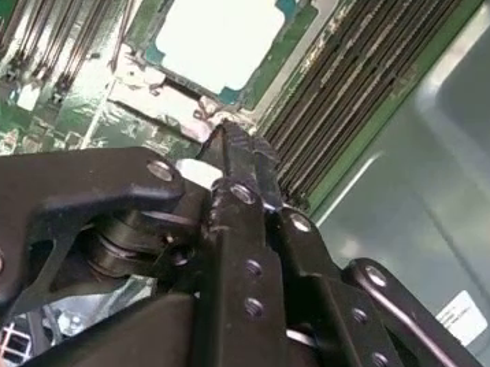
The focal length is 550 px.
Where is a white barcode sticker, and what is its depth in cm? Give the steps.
Pixel: (461, 315)
Edges: (449, 303), (479, 333)
Apparent span = sqrt((479 - 449)**2 + (333 - 303)**2) = 42 px
Physical span ~ 1.4 cm
Depth = focal length * physical span / apparent span = 550 * 1.4 / 42 = 18.3 cm
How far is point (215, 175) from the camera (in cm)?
13.7
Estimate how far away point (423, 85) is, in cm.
24.1
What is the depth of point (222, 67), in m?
0.23
